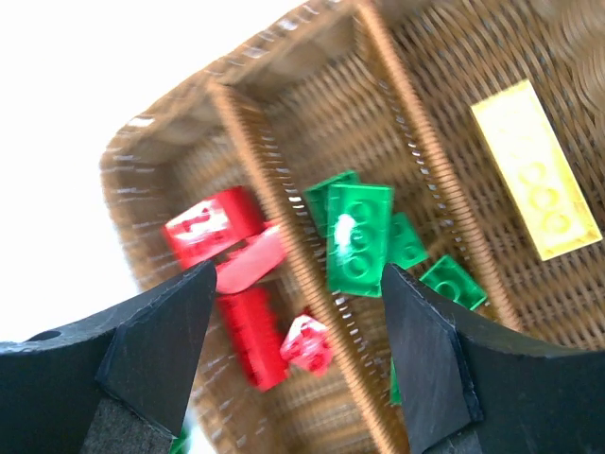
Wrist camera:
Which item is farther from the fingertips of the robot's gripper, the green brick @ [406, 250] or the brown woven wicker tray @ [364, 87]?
brown woven wicker tray

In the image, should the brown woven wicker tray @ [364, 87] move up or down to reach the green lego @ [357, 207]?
down

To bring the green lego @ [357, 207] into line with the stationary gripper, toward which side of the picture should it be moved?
left

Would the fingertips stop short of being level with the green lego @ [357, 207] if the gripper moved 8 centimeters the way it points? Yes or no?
no

